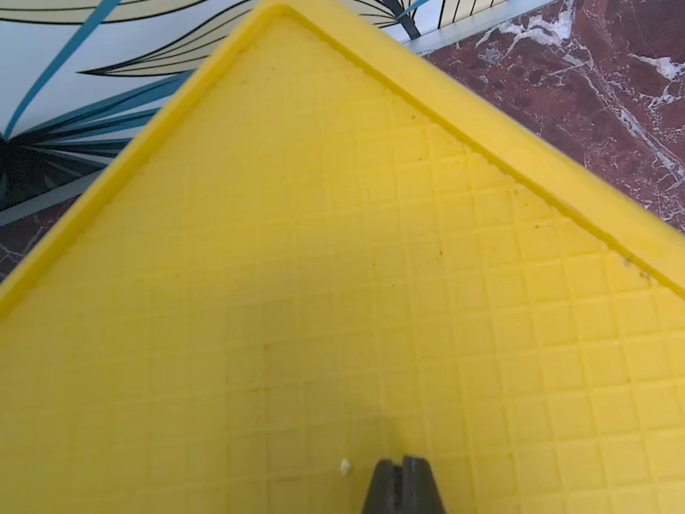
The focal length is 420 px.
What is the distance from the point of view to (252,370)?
4.54 inches

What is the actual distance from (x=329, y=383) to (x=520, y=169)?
7.1 cm

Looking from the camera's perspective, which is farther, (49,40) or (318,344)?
(49,40)

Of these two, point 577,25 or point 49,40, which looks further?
point 577,25

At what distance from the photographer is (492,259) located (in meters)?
0.103

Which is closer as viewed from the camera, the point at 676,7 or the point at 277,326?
the point at 277,326

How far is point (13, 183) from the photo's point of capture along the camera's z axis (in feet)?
1.363

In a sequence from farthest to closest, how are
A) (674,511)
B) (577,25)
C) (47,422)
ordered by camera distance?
(577,25) → (47,422) → (674,511)

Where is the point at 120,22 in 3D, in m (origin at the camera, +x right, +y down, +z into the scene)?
(-0.151, -0.154, 0.307)

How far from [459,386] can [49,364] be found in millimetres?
115

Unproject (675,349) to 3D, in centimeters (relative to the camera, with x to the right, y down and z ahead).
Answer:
(7.8, 2.0, 8.8)

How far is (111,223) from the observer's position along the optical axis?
13.6cm

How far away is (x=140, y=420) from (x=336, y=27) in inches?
4.59

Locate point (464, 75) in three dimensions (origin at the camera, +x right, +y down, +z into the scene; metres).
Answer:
(0.110, -0.153, 0.354)

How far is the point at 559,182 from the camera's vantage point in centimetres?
9.8

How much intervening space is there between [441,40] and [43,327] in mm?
361

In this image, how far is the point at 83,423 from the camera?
0.412 ft

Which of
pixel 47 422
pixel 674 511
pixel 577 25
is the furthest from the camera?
pixel 577 25

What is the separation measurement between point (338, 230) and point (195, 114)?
0.060 m

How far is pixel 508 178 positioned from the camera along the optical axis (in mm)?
105

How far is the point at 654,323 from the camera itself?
0.090m

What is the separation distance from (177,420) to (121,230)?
0.055m

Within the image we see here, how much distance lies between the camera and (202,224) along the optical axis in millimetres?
128
